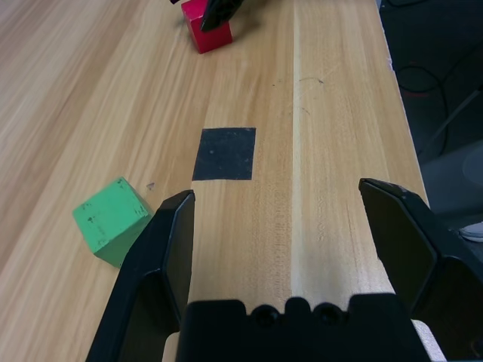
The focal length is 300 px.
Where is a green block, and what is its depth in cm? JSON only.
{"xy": [113, 218], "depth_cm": 19.9}
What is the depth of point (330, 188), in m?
0.23
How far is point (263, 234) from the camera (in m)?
0.22
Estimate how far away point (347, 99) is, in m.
0.27
